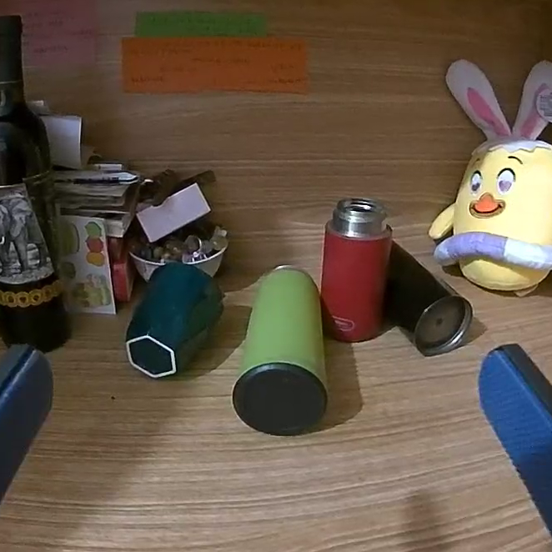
If this image had been mistakenly mirrored left-to-right, on which side of the dark teal hexagonal cup would the yellow chick plush appear, right or left? -> left
If a detector's box slid from the black flask at <425, 295> onto the wine bottle at <17, 199> by mistake, did it slide left or right? -> left
Rotate the picture 90 degrees clockwise. Does the black flask at <425, 295> end up above or below the yellow chick plush? -> above
Suppose a robot labels objects in order along a horizontal pass, and the wine bottle at <17, 199> gets an earlier label than the red flask at <354, 270>. Did it start at the left or right? -> left
In a Ken Burns effect going from the dark teal hexagonal cup to the red flask at <354, 270>, does the view drift right or left? -> right
